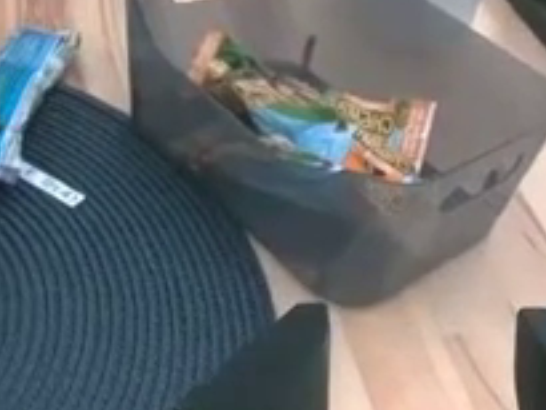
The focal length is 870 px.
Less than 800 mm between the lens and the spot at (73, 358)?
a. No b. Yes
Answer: b
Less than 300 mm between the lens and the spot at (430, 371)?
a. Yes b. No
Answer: b
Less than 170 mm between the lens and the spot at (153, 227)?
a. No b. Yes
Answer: a
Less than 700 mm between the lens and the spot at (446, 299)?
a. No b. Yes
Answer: b
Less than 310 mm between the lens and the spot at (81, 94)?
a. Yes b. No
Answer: b
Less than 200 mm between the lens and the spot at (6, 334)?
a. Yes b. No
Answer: b
